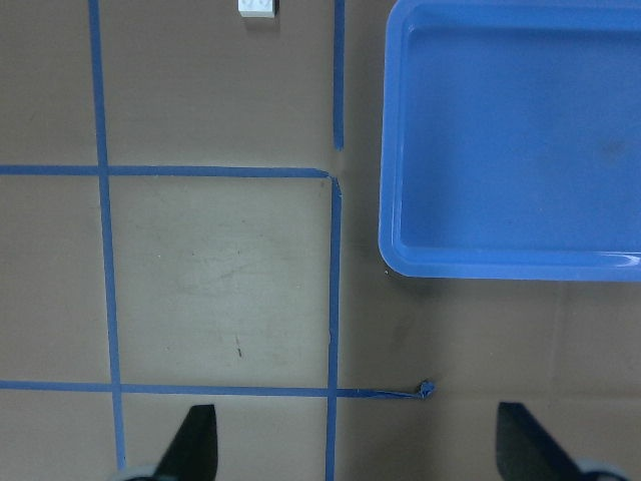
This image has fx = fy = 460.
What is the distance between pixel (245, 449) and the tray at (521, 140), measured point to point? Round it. Approximately 45 centimeters.
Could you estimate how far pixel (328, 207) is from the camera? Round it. It's about 48 centimeters away.
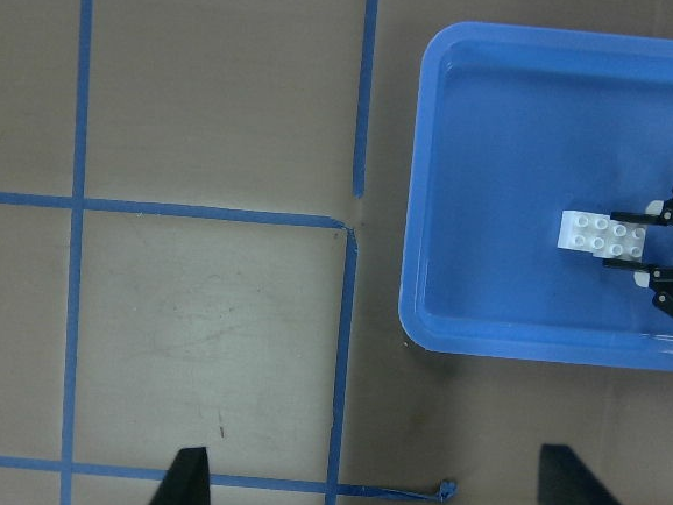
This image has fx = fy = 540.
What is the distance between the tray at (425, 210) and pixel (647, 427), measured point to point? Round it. Approximately 29 centimeters.
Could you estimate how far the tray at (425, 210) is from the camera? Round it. It's about 44 centimeters away.
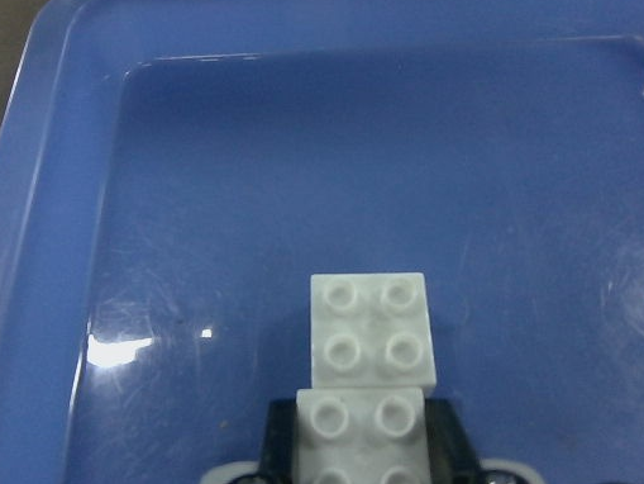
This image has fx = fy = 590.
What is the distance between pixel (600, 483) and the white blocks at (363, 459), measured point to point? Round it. Approximately 7 centimeters.
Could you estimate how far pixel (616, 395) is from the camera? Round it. It's about 17 centimeters away.
